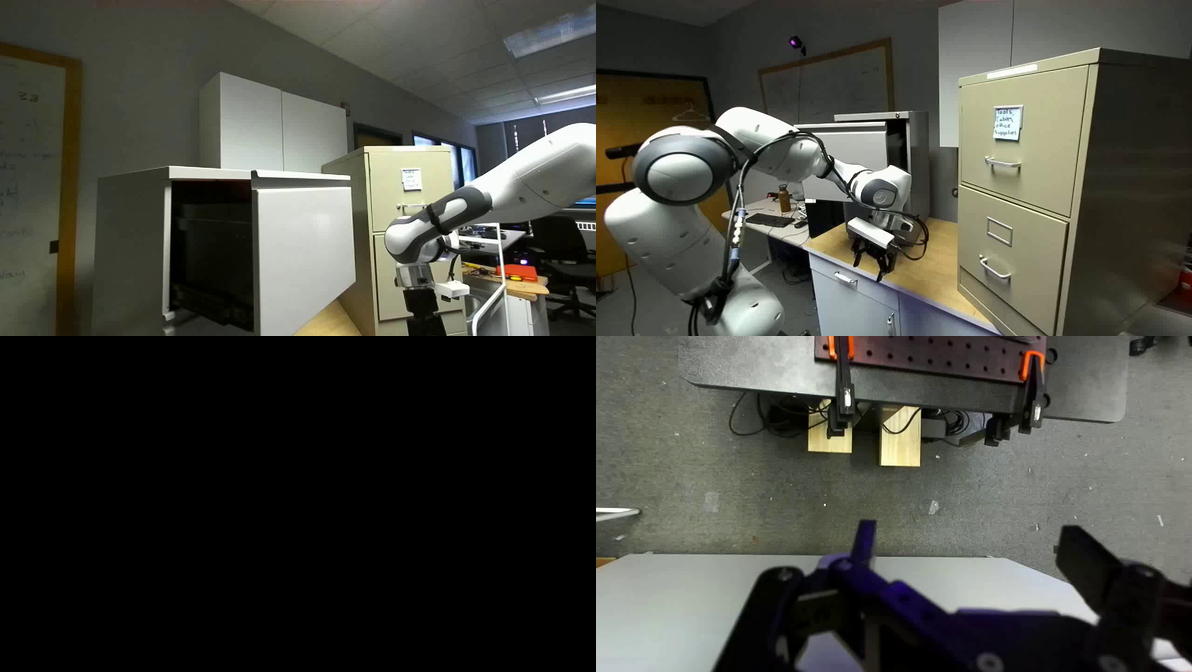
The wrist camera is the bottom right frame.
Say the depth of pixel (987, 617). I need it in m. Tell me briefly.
Pixel (987, 617) sits 0.097 metres from the camera.

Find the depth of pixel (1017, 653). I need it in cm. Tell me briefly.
The range from the camera to pixel (1017, 653) is 7.9 centimetres.

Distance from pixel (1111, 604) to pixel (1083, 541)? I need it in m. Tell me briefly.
The 3D distance between pixel (1083, 541) and pixel (1111, 604) comes to 0.051 metres.

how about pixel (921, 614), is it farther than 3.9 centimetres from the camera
yes

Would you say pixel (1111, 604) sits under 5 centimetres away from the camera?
no

